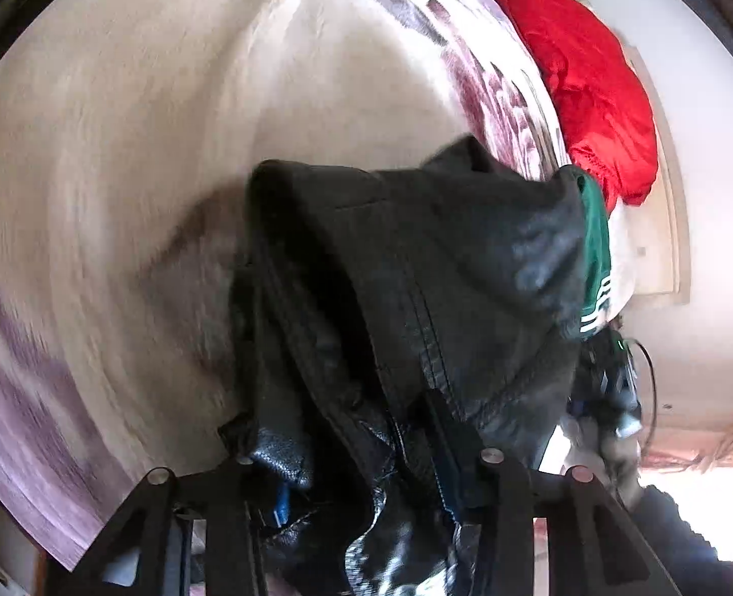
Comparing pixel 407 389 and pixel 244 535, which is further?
pixel 407 389

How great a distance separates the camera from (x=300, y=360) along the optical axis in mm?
103

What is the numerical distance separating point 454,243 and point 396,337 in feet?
0.199

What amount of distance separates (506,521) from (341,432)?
2.33 inches

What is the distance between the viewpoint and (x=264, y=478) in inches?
2.86

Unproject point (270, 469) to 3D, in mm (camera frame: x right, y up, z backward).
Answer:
(-27, -48, -76)

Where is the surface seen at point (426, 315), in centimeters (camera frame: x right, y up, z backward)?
(2.5, -0.7, -12.6)

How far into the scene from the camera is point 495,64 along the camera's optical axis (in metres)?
0.363

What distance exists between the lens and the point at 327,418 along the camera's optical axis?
9.5 centimetres

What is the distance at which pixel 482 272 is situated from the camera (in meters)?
0.154

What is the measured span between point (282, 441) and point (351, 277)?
0.061 m

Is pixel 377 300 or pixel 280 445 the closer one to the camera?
pixel 280 445

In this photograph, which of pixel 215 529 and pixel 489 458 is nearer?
pixel 215 529

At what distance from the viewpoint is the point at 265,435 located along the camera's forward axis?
8.2 centimetres

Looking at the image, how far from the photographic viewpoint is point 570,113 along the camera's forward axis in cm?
70.4

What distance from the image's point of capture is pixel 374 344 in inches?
4.36

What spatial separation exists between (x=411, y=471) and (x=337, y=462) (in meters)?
0.029
